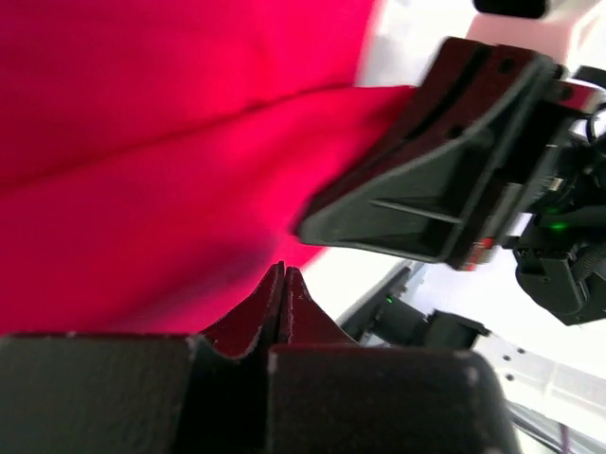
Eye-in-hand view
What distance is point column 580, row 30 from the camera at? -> 16.1 cm.
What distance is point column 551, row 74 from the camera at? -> 15.5 cm.
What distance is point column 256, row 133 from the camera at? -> 16.2 cm.
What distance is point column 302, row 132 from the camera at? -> 18.2 cm.
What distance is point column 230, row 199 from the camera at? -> 16.6 cm.
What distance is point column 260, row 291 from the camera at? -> 11.2 cm.
